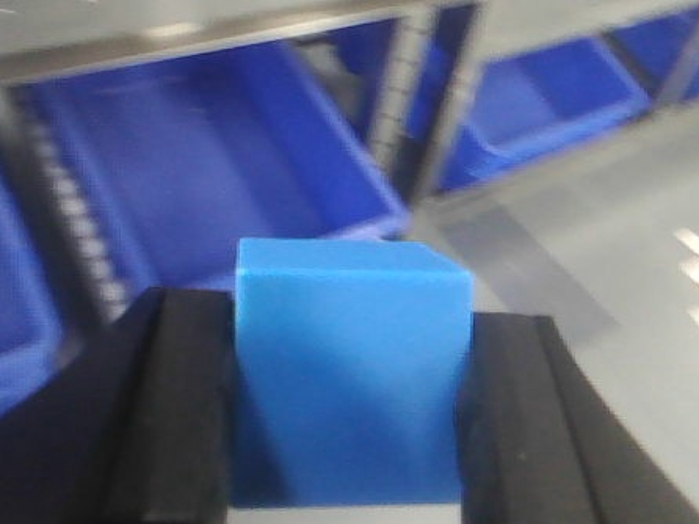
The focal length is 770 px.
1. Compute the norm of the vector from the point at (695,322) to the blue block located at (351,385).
1.447 m
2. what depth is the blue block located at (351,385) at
0.111 m
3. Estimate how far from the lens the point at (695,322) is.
1.418 m
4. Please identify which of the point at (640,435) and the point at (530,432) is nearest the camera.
the point at (530,432)
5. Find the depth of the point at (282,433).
0.115 m
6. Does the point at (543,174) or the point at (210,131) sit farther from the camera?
the point at (543,174)
